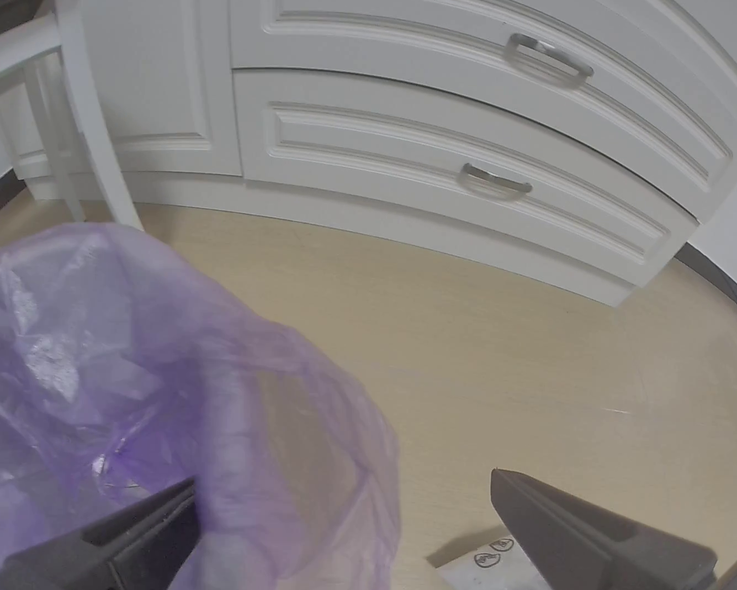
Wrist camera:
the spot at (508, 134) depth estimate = 35.0 cm.
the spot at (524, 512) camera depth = 6.4 cm.
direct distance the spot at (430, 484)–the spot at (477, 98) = 46.4 cm.
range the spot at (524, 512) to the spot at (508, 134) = 42.9 cm.
